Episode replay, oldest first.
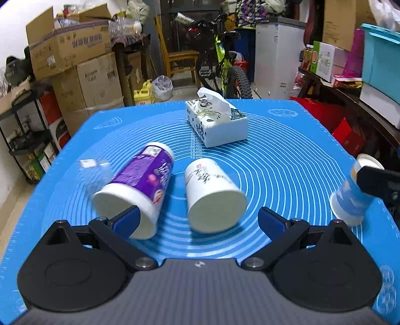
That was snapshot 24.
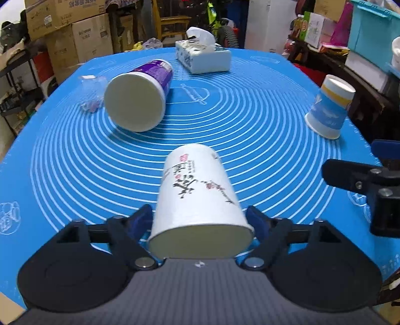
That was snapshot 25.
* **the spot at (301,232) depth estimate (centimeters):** 8.4
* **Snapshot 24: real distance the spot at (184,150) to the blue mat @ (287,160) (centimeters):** 19.3
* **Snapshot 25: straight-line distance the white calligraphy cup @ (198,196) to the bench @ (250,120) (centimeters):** 19.0
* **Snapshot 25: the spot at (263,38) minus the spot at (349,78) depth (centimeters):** 68.8
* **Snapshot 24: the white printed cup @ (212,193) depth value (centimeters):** 18.2
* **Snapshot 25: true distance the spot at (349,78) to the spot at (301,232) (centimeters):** 83.4
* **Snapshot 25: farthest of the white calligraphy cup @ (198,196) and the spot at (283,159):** spot at (283,159)
